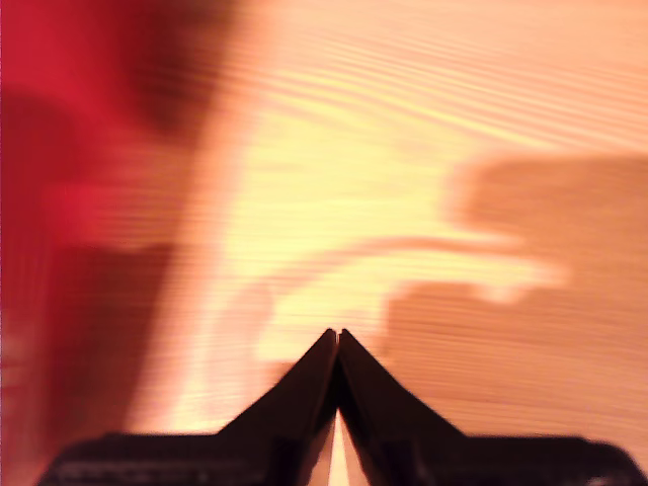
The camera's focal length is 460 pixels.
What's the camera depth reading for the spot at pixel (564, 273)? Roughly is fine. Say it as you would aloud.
eighteen centimetres
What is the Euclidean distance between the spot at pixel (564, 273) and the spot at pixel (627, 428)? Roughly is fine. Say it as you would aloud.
six centimetres
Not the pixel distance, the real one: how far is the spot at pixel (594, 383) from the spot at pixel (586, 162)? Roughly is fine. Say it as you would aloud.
eight centimetres
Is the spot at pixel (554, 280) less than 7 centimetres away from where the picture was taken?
no
